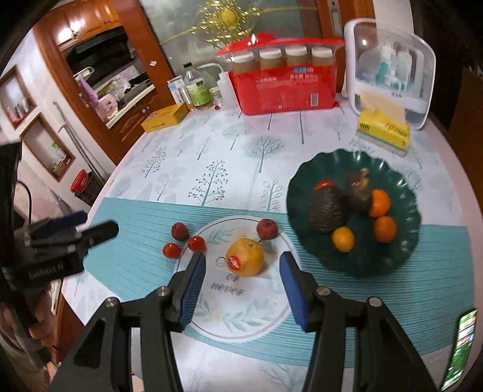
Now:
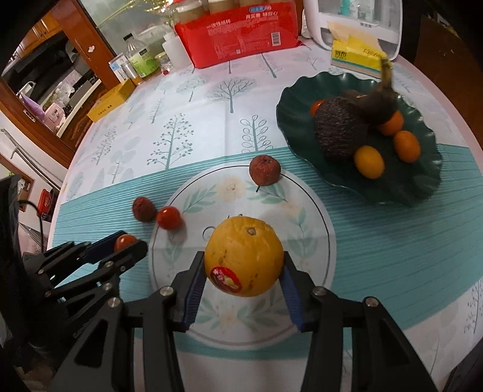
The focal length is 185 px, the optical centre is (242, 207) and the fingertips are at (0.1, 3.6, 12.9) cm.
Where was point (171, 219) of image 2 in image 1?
[198, 245]
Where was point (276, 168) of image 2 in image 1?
[274, 231]
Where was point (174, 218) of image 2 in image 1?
[200, 245]
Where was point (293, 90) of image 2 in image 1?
[309, 165]
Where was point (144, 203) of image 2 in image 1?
[181, 228]
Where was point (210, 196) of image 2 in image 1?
[227, 236]
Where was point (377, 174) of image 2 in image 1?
[346, 250]
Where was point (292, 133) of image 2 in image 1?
[295, 205]
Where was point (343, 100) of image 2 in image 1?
[335, 190]
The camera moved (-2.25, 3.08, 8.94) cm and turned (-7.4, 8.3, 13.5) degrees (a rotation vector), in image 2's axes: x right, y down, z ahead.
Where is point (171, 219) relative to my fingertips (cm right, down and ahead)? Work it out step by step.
Match in image 1: (198, 245)
Lens distortion: too large to triangulate
Depth by eye ≈ 18.4 cm
Right of the camera ≈ -7.4 cm
Down from the camera ≈ 1.2 cm
From the fingertips = (right, down, depth) − fingertips = (-7.4, 1.2, 18.4) − (0.1, 3.6, 12.9) = (-7.5, -2.4, 5.5) cm
Is that point where the fingertips would close? no
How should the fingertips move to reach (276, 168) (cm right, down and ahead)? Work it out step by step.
Match in image 1: (274, 231)
Lens distortion: small
Corrected for the turn = (274, 231) rotated by (7.4, -8.3, -13.5) degrees = (249, 202)
Parallax in y = 202 − 168 = 34 px
Pixels from centre = 202 − 207 = -5 px
Depth = (focal length × move down − pixels from centre × move ahead) / parallax = (185 × 3.08 − (-5) × 8.94) / 34 = (569.8 − (-44.7)) / 34 = 614.5 / 34 = 18.1 cm
Right of the camera = (x − centre x) × depth / focal length = (276 − 242) × 18.1 / 185 = 3.3 cm
Down from the camera = (y − centre y) × depth / focal length = (168 − 207) × 18.1 / 185 = -3.8 cm
From the fingertips = (right, down, depth) − fingertips = (3.3, -3.8, 18.1) − (0.1, 3.6, 12.9) = (3.2, -7.4, 5.2) cm
Is that point where the fingertips would close? no
